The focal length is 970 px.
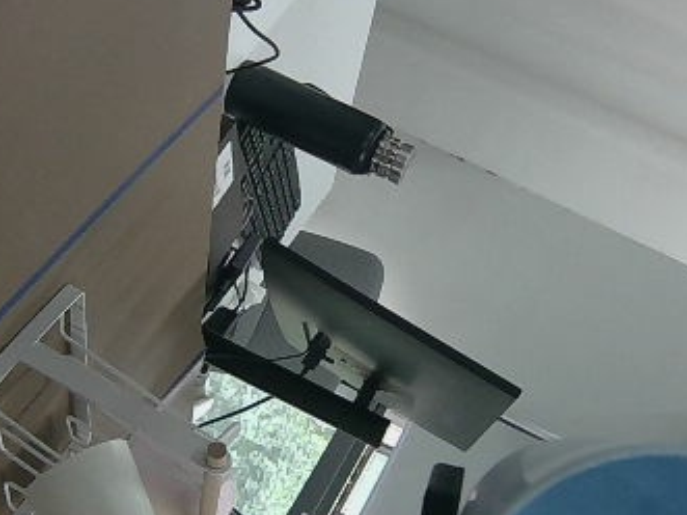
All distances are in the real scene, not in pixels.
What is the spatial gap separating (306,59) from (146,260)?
584 mm

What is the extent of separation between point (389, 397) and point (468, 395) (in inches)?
9.75

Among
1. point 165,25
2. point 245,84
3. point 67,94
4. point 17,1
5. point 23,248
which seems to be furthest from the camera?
point 245,84

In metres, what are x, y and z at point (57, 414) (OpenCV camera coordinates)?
(-0.243, 0.133, 0.806)

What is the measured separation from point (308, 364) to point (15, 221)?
0.745m

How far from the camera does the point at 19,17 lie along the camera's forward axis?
1.648 feet

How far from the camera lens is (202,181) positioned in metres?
0.877

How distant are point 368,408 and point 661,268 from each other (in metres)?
1.364

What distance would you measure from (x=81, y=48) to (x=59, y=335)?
0.243 m

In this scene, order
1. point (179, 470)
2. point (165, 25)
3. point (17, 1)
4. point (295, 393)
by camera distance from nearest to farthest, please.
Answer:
point (17, 1)
point (165, 25)
point (179, 470)
point (295, 393)

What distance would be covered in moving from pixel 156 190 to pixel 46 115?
213 millimetres

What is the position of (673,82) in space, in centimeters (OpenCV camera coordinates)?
(85.9, -45.7, 256.5)

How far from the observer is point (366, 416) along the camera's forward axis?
1.241 meters

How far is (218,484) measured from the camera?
0.658 m

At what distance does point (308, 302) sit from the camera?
1.118 metres

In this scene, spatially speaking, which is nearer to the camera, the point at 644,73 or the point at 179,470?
the point at 179,470

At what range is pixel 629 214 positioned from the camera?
2409 mm

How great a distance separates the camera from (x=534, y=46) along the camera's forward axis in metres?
2.581

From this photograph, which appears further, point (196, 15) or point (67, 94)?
point (196, 15)

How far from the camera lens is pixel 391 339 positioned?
105.9 centimetres

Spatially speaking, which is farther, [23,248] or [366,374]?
[366,374]

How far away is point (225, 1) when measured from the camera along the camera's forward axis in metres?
0.737

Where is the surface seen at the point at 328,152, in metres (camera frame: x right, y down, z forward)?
(-0.017, -0.120, 1.109)
